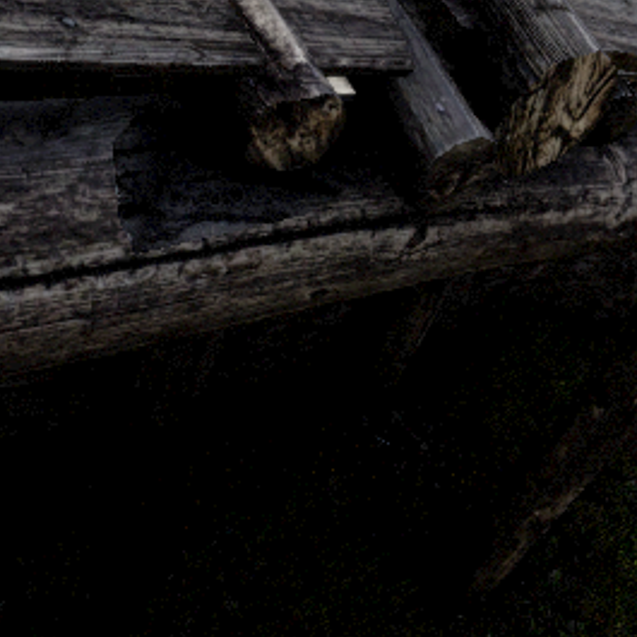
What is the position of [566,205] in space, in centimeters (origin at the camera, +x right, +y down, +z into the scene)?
(82, -38, 244)

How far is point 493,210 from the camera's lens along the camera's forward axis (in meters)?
2.27

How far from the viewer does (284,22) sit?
71.4 inches

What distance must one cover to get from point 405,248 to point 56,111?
95cm

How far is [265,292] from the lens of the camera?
6.36ft

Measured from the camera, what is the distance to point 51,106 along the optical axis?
1756mm

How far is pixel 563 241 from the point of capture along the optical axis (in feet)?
8.39

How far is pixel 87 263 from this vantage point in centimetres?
166

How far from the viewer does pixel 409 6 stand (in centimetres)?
208

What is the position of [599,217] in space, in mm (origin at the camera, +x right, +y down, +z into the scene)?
(988, -360, 2567)

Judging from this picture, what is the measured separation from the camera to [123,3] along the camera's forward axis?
1648 mm

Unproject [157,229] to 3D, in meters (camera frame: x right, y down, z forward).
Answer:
(-0.35, -0.21, 1.76)

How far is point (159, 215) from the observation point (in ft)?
5.85
